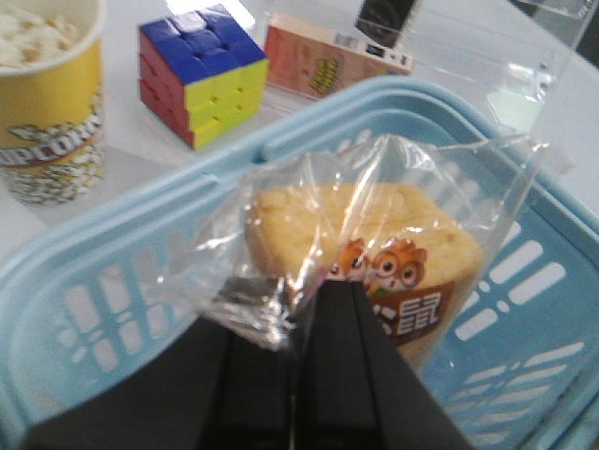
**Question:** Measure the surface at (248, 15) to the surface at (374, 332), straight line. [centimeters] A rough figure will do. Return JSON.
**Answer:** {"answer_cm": 59}

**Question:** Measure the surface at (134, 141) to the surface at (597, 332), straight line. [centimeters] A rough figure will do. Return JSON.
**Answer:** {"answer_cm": 42}

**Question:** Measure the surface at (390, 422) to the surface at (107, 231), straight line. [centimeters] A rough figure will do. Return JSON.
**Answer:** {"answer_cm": 21}

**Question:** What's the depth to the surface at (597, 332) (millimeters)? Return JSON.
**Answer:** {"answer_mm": 286}

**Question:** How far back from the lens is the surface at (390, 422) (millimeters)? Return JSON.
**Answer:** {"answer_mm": 71}

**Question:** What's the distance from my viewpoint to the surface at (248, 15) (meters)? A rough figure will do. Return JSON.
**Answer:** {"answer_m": 0.61}

